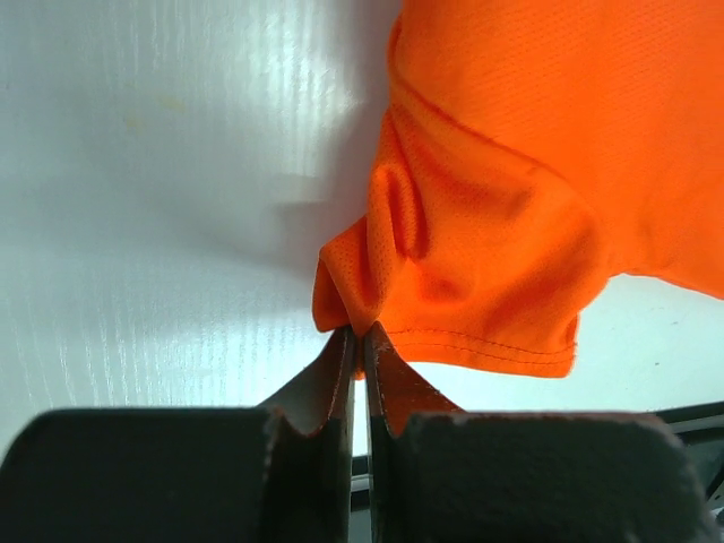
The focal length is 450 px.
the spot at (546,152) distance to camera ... 5.0 inches.
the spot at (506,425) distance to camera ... 1.3 inches.
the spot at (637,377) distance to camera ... 10.3 inches.
